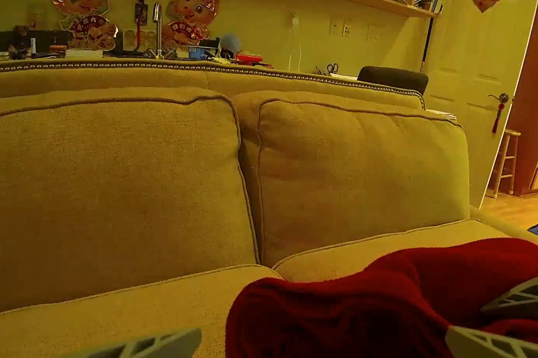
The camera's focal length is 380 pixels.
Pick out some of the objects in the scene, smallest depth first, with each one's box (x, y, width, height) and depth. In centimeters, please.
- beige couch cushion: [273, 219, 234, 63], 62.4 cm
- beige couch cushion: [233, 91, 236, 174], 70.7 cm
- black chair: [357, 66, 71, 30], 172.1 cm

